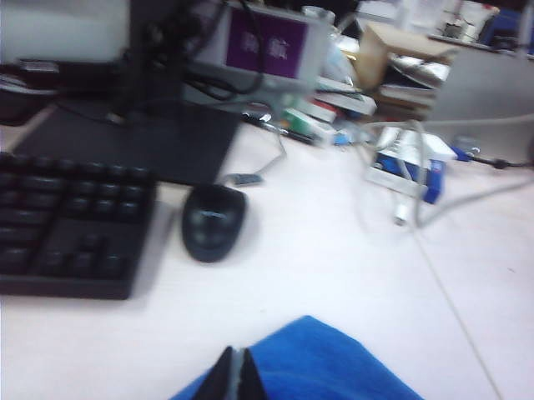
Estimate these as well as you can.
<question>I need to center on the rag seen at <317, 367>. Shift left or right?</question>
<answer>Right.</answer>
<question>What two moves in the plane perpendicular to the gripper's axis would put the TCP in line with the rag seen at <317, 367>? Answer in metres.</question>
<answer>Right: 0.035 m, down: 0.128 m.</answer>
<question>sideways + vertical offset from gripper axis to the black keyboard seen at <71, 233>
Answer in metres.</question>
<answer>Left: 0.153 m, down: 0.089 m.</answer>
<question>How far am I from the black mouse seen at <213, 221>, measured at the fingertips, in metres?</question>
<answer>0.247 m.</answer>
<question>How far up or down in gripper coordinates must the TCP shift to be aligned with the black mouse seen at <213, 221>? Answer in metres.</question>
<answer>Down: 0.100 m.</answer>
